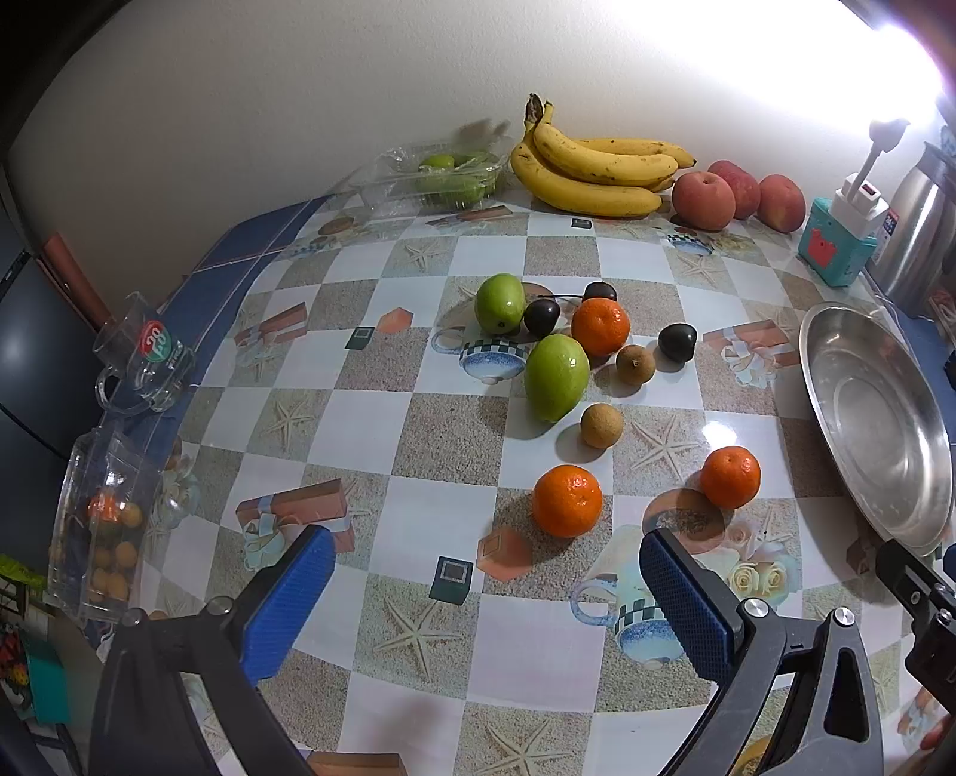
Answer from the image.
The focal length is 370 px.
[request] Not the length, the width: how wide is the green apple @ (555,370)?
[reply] Around 37 millimeters
